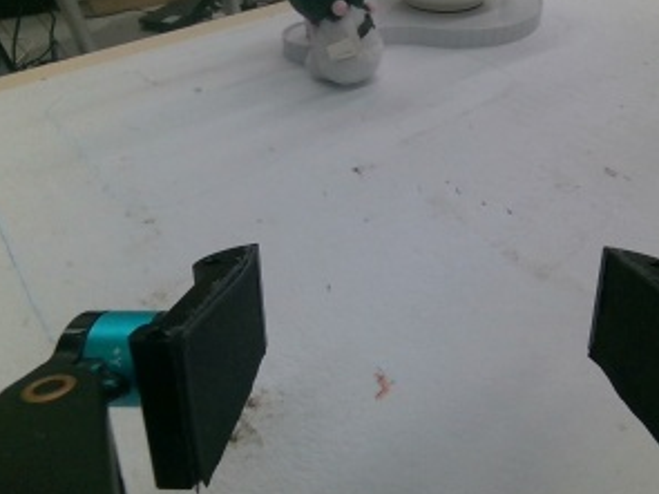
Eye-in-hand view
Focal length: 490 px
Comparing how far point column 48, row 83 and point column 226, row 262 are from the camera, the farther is point column 48, row 83.
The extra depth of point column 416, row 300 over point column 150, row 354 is 13.7 centimetres.
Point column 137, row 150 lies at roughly 31.0 centimetres from the camera.
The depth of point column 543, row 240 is 22.9 centimetres.
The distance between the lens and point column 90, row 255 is 24.5 centimetres.
